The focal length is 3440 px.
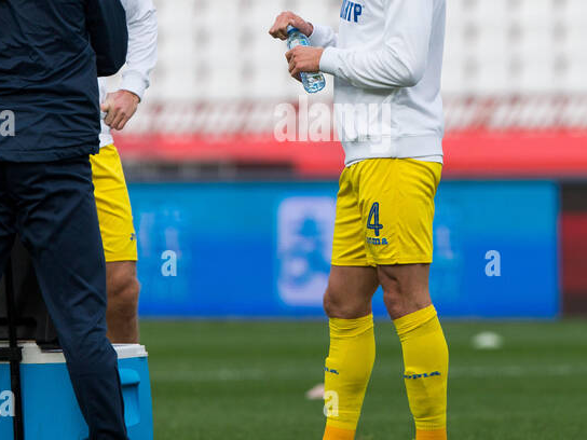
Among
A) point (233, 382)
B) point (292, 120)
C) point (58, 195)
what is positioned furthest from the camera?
point (292, 120)

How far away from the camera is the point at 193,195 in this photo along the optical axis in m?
33.6

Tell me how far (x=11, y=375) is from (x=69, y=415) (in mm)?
244

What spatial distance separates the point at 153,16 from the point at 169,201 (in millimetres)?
19641

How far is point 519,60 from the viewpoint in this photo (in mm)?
43105

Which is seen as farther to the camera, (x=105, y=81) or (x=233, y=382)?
(x=105, y=81)

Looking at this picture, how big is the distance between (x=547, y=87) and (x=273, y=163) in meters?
5.51

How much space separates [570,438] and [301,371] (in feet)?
26.0

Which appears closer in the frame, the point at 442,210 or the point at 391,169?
the point at 391,169

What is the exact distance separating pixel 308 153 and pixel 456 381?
15.5m

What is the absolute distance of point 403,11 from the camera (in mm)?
11972

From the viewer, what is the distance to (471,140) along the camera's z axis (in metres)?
39.4

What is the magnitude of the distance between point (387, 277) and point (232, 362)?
13.3 meters

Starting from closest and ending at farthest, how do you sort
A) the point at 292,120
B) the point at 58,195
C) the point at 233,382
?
the point at 58,195
the point at 233,382
the point at 292,120

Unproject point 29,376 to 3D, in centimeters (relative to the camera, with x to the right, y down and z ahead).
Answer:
(-88, 52, 1153)

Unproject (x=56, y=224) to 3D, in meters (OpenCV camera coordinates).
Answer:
(-0.77, 0.02, 11.14)

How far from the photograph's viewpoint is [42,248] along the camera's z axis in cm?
1115

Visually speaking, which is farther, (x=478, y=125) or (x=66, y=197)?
(x=478, y=125)

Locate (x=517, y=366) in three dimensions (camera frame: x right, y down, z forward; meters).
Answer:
(1.61, 1.05, 24.69)

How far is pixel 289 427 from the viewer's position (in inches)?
674

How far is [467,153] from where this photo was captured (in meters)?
39.0

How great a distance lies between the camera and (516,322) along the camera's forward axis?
33.3 metres

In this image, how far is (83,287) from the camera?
1122 centimetres
